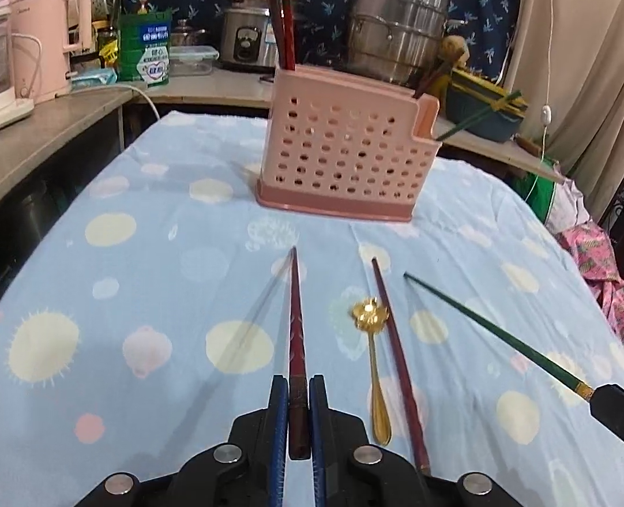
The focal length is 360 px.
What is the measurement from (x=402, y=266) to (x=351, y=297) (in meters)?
0.077

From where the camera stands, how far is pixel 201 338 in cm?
22.9

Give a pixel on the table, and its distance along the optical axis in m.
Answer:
[96, 322], 0.217 m

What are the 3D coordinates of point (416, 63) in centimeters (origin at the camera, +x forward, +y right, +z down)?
(83.1, 28.0, -51.8)

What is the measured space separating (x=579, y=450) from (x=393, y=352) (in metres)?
0.195

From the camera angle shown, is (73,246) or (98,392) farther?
(73,246)

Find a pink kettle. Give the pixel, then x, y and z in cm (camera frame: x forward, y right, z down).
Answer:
[58, 45], at (47.8, -48.8, -43.3)

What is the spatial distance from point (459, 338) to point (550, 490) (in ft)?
0.501

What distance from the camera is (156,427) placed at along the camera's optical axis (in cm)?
17.3

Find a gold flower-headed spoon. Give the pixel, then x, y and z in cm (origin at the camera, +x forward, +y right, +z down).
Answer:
[375, 368], at (23.9, 4.6, 8.1)

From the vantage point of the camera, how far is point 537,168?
76.6 centimetres

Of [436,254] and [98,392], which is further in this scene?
[436,254]

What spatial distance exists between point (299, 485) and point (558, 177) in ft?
3.199

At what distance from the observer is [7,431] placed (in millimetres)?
137

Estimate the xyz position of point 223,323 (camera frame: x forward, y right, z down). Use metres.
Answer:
(0.243, -0.063, 0.049)

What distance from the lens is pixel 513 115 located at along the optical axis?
768 mm

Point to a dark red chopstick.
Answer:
(296,316)

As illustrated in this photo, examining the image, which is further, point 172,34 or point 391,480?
point 172,34

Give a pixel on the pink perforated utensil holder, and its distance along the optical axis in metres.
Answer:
[344,161], 0.350 metres

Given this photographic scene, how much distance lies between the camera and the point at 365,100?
30.9 centimetres

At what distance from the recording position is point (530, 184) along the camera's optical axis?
0.914 m

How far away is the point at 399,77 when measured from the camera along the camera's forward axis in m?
0.853
